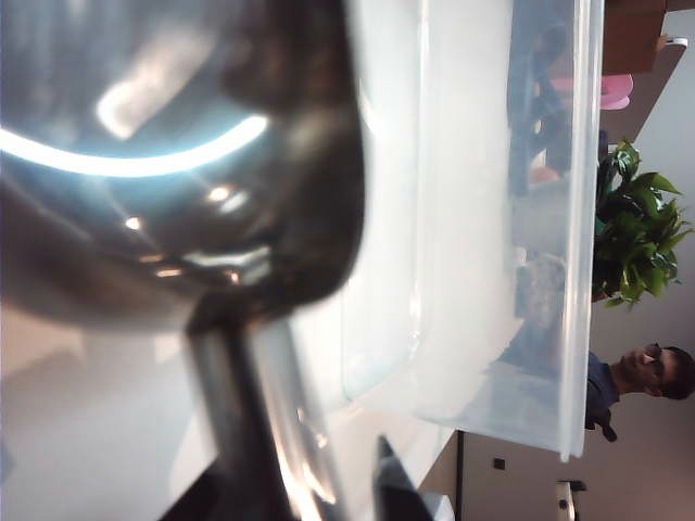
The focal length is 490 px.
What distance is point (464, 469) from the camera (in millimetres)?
4026

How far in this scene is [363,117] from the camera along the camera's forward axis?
24.1cm

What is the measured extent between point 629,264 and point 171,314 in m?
0.823

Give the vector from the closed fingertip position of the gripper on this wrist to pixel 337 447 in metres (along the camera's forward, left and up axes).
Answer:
(0.019, -0.010, -0.005)

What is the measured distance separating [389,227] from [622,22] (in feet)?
2.728

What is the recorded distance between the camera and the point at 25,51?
0.095m

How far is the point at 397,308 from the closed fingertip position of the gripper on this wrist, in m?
0.122

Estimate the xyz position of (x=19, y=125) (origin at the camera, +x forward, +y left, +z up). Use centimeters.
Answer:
(9.4, 6.5, 2.6)

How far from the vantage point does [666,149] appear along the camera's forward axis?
3117 millimetres

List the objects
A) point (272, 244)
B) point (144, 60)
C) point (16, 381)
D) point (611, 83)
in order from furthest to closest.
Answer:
point (611, 83)
point (272, 244)
point (144, 60)
point (16, 381)

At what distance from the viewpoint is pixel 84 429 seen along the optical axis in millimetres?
113

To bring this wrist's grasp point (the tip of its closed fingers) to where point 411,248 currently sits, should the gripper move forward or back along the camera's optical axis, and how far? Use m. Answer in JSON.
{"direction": "forward", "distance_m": 0.113}

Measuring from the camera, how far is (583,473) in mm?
3562

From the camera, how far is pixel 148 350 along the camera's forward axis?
0.413 ft

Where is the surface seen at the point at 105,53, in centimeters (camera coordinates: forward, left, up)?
(11.1, 5.6, 4.7)

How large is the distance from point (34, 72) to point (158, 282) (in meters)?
0.054

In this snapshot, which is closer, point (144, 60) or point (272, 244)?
point (144, 60)

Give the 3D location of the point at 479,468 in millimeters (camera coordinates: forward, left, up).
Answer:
(3968, -999, -1654)

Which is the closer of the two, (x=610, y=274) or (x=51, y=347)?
(x=51, y=347)

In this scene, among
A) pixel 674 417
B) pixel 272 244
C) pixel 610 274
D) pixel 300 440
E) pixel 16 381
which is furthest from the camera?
pixel 674 417

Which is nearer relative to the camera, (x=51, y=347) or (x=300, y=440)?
(x=51, y=347)

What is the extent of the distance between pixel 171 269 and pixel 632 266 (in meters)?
0.831

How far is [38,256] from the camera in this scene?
99 millimetres

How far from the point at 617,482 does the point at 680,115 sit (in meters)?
2.499

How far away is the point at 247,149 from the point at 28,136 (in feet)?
0.230

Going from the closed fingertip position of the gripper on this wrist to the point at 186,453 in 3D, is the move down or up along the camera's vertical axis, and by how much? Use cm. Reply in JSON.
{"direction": "up", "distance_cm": 2.9}

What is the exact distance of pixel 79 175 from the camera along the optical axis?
106 mm
